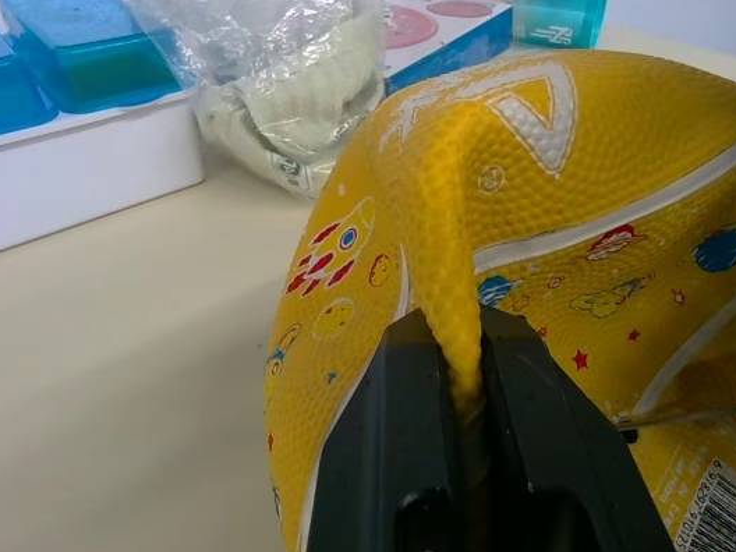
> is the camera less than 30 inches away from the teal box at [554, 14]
Yes
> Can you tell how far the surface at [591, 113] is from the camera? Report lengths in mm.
103
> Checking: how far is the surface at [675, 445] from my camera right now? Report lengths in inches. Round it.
6
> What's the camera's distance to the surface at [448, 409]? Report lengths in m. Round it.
0.07
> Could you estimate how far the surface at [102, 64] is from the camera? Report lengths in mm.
309
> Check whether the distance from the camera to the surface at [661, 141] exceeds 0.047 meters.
Yes
